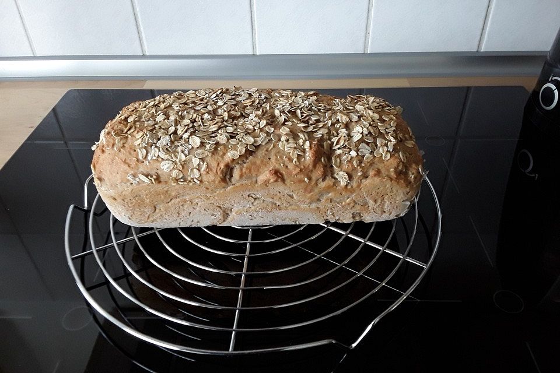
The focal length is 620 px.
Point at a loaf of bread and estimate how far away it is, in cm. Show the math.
Location: (257, 159)
Edges: (91, 164), (420, 157)
Size in the image = √((420 − 91)² + (164 − 157)²) = 329 px
Actual size ≈ 28.5 cm
Distance from the camera = focal length × actual size / size in the image = 620 × 28.5 / 329 = 53.7 cm
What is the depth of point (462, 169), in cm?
65.8
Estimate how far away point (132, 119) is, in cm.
55.1
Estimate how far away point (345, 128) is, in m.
0.544
